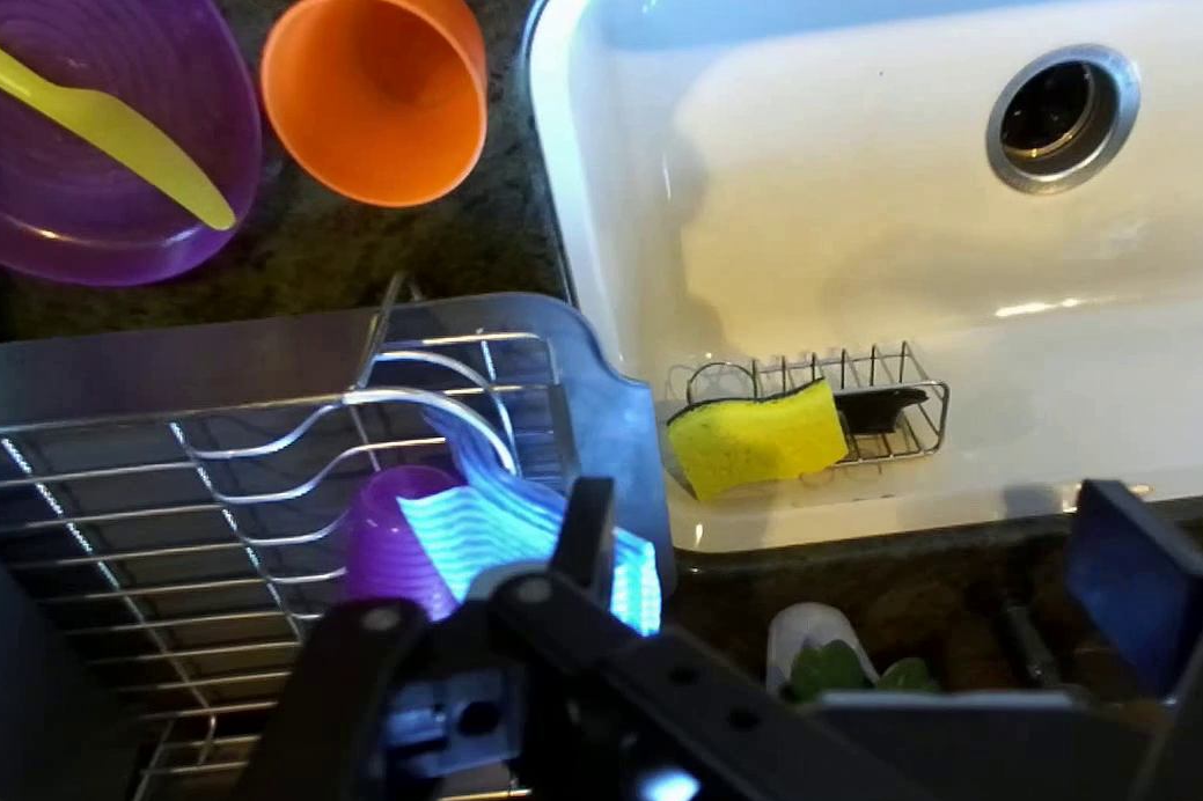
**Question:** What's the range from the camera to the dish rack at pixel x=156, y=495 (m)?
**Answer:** Approximately 0.463 metres.

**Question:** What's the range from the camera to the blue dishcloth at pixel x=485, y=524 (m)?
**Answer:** Approximately 0.400 metres.

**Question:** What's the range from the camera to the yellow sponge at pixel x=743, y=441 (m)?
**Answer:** Approximately 0.591 metres.

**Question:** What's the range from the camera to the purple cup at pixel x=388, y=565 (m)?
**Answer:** Approximately 0.410 metres.

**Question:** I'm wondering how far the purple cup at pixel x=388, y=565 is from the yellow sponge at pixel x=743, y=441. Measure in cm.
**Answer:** Approximately 26.5 centimetres.

